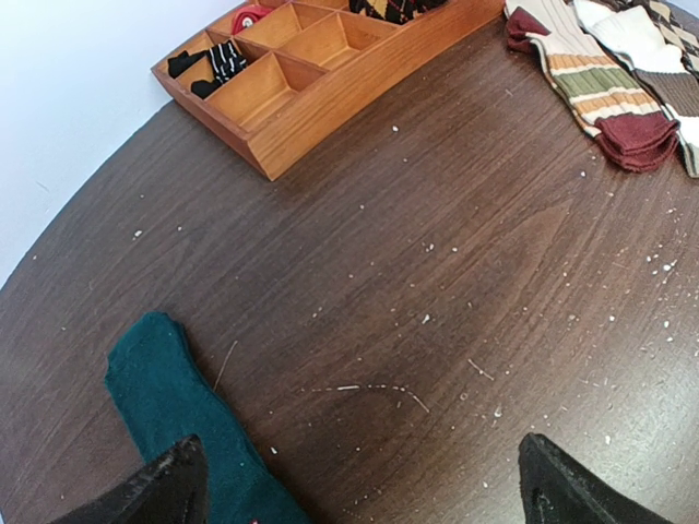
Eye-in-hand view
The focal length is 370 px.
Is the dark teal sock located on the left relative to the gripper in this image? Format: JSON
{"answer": true}
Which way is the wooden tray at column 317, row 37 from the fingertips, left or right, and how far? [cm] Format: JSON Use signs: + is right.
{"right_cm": -4.8}
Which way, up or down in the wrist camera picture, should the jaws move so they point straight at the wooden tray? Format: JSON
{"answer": "up"}
